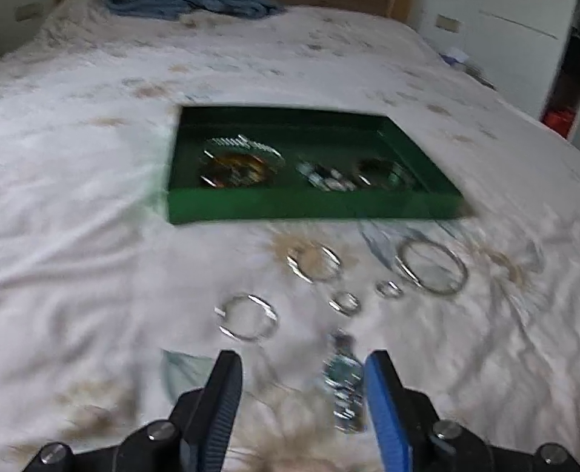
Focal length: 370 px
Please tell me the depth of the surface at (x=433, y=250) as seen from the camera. Looking through the camera, the surface at (x=433, y=250) is about 33.9 cm away.
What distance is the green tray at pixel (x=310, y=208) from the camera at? The green tray at pixel (x=310, y=208) has a depth from the camera of 34.0 cm.
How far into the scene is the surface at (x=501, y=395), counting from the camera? Relative to the camera, the surface at (x=501, y=395) sits at a depth of 21.6 cm.
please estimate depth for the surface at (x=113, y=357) In camera coordinates, the surface at (x=113, y=357) has a depth of 21.3 cm.
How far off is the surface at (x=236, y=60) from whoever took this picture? The estimated depth of the surface at (x=236, y=60) from the camera is 84.6 cm.
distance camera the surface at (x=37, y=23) The z-distance from the camera to the surface at (x=37, y=23) is 141.3 cm.
